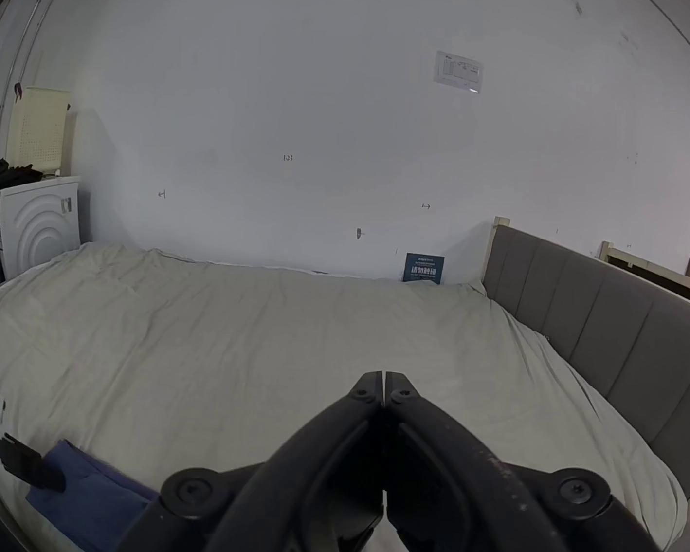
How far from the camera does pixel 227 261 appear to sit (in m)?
1.238

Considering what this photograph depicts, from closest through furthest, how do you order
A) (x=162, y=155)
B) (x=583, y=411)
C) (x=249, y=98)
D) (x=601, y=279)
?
(x=583, y=411), (x=601, y=279), (x=249, y=98), (x=162, y=155)

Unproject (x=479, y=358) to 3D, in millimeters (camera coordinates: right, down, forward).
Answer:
(326, 213, 615)

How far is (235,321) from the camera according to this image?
0.706 meters

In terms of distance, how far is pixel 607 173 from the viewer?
3.269ft

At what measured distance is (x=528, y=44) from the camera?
81.7 cm

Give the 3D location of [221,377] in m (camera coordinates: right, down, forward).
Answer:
(-0.252, 0.204, 0.504)

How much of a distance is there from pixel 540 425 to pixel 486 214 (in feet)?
3.214

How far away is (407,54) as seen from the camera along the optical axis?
910mm

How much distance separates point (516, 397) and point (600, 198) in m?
1.395

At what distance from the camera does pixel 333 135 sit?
1.050m

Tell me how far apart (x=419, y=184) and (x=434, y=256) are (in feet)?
1.087

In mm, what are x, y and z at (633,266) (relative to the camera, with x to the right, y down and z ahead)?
(1538, -11, 923)

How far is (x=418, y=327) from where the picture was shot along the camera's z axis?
769 mm

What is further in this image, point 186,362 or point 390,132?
point 390,132

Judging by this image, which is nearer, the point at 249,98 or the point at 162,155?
the point at 249,98

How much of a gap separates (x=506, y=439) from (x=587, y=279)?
1.476ft

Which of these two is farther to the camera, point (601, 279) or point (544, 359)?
point (544, 359)

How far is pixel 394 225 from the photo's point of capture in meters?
1.164

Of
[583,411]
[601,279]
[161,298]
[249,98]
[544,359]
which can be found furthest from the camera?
[249,98]

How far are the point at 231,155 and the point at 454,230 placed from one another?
105.2cm

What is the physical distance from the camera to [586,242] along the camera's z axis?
3.742 ft

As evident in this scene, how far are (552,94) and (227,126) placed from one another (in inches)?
62.01
